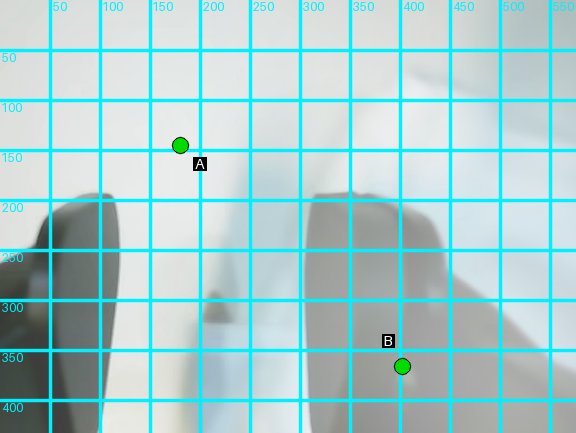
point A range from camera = 182 mm.
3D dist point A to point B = 116 mm.
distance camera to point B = 86 mm.
